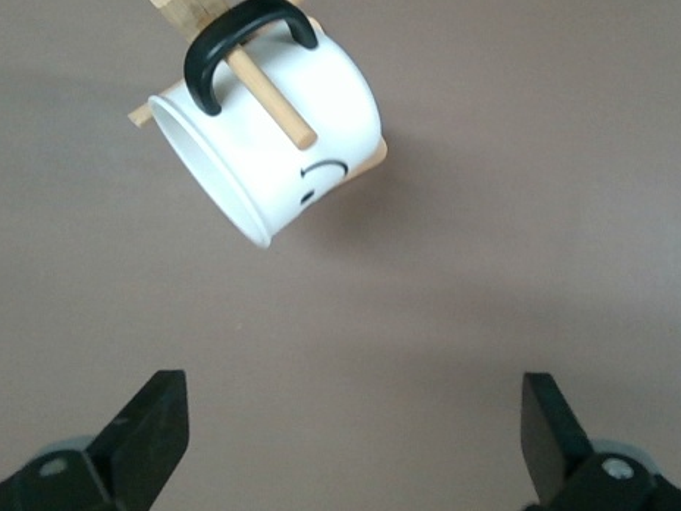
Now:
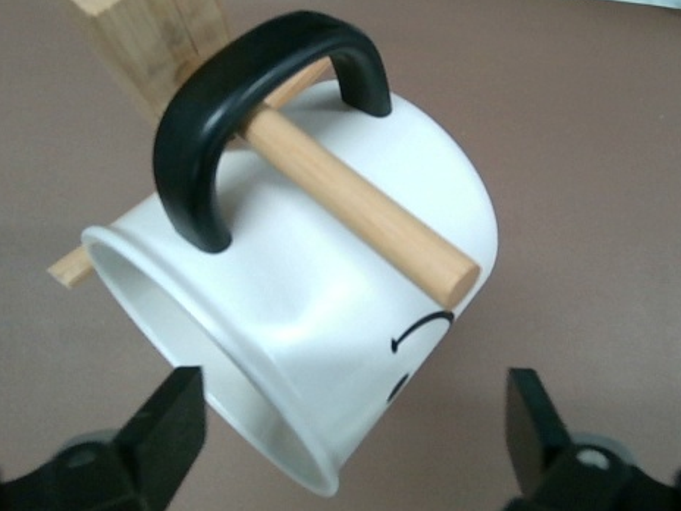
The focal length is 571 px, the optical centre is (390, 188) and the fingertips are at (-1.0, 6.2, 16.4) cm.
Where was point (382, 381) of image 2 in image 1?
[298, 189]
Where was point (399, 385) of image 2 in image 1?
[309, 195]
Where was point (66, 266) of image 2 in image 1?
[138, 114]
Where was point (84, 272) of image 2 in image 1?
[147, 119]
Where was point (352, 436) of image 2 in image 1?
[280, 216]
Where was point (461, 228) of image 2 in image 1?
[346, 116]
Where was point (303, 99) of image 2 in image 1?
[270, 32]
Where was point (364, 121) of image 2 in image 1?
[299, 51]
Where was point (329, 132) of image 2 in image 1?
[272, 58]
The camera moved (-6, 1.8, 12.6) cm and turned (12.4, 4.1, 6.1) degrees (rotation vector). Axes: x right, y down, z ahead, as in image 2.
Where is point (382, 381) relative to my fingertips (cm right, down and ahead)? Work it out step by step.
Match in image 1: (298, 189)
Lens distortion: small
Without the rotation = (298, 189) rotated by (-12.4, -4.1, -6.1) degrees = (260, 328)
Disparity in x = 260 − 382 = -122 px
Pixels from centre = 260 − 390 = -130 px
Depth = (focal length × move right − pixels from centre × move ahead) / disparity = (571 × (-6) − (-130) × 12.6) / (-122) = (-3426 − (-1638)) / (-122) = -1788 / (-122) = 14.7 cm
Right of the camera = (x − centre x) × depth / focal length = (382 − 390) × 14.7 / 571 = -0.2 cm
Down from the camera = (y − centre y) × depth / focal length = (381 − 188) × 14.7 / 571 = 5.0 cm
Offset = (right, down, depth) − fingertips = (-0.2, 5.0, 14.7) − (-1.0, 6.2, 16.4) = (0.8, -1.2, -1.7) cm
Would the fingertips close on that exact spot? maybe
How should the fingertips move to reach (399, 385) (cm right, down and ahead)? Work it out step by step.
Match in image 1: (309, 195)
Lens distortion: small
Without the rotation = (309, 195) rotated by (-12.4, -4.1, -6.1) degrees = (272, 333)
Disparity in x = 272 − 399 = -127 px
Pixels from centre = 272 − 390 = -118 px
Depth = (focal length × move right − pixels from centre × move ahead) / disparity = (571 × (-6) − (-118) × 12.6) / (-127) = (-3426 − (-1486.8)) / (-127) = -1939.2 / (-127) = 15.3 cm
Right of the camera = (x − centre x) × depth / focal length = (399 − 390) × 15.3 / 571 = 0.2 cm
Down from the camera = (y − centre y) × depth / focal length = (385 − 188) × 15.3 / 571 = 5.3 cm
Offset = (right, down, depth) − fingertips = (0.2, 5.3, 15.3) − (-1.0, 6.2, 16.4) = (1.2, -0.9, -1.1) cm
Would the fingertips close on that exact spot? yes
